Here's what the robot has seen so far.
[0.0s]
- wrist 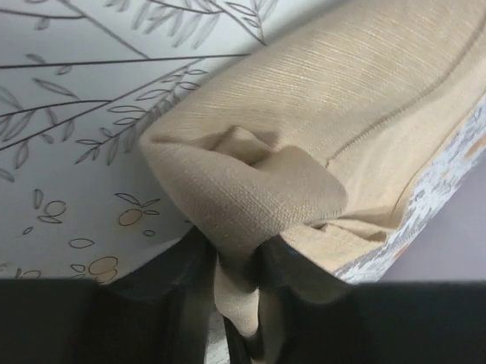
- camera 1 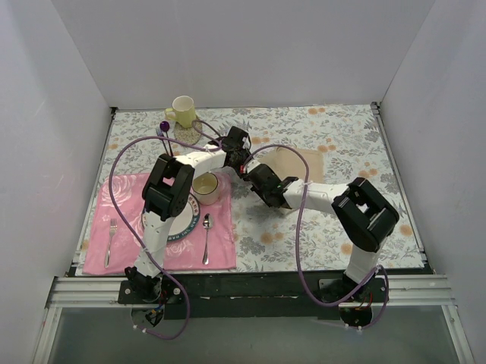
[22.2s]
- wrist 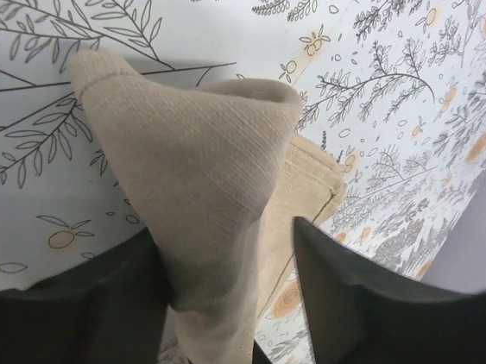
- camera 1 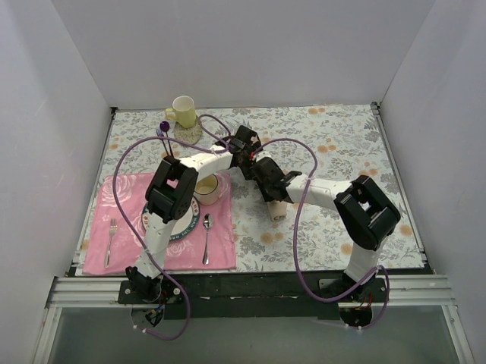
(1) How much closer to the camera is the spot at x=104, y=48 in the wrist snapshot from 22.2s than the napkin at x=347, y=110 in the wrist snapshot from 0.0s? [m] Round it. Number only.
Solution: 0.06
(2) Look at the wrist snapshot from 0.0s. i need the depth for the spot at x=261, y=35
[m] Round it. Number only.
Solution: 0.10
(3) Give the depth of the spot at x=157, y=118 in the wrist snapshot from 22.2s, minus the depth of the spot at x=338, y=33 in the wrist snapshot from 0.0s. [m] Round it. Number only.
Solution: -0.04
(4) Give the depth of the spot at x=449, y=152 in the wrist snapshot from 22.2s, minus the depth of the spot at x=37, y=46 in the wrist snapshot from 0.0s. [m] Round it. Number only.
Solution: 0.26
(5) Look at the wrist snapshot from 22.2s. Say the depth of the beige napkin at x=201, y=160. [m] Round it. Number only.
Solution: 0.09
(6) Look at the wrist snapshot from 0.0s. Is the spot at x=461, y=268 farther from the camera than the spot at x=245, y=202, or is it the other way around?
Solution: spot at x=461, y=268
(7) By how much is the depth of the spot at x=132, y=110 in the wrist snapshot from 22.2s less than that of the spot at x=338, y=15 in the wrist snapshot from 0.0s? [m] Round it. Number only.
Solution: 0.03
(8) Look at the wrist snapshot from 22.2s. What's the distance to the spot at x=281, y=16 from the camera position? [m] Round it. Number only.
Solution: 0.13
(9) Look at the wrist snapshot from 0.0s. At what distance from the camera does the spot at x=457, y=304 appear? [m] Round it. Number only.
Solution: 0.03
